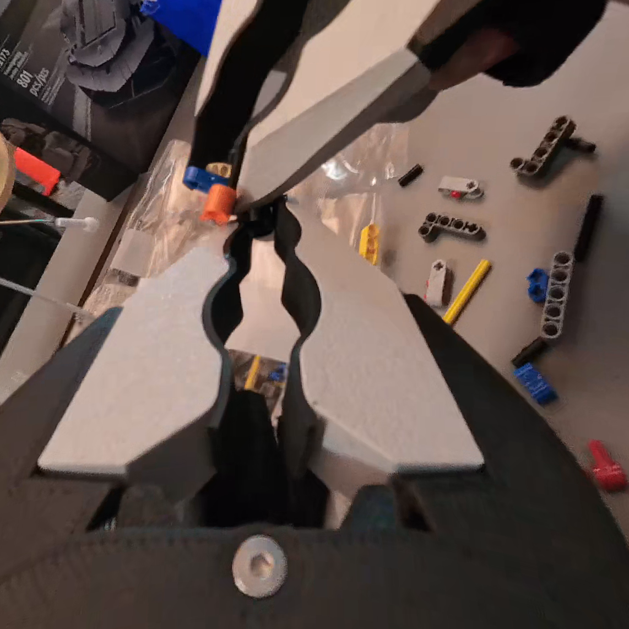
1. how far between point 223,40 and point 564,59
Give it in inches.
3.3 in
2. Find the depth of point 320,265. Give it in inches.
4.1 in
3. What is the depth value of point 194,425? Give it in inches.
2.7 in
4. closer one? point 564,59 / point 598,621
Point 598,621
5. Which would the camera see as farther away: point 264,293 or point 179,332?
Point 264,293
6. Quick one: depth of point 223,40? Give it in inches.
4.2 in
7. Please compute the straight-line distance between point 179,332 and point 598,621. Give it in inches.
2.7 in
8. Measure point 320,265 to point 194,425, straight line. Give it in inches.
2.0 in
